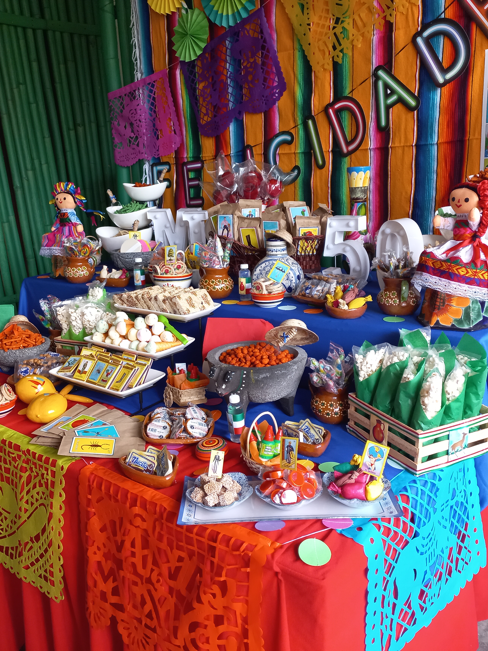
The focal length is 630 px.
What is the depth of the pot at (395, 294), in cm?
172.1
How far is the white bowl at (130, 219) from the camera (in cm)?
284.1
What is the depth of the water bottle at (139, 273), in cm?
231.6
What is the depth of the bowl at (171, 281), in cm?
226.5
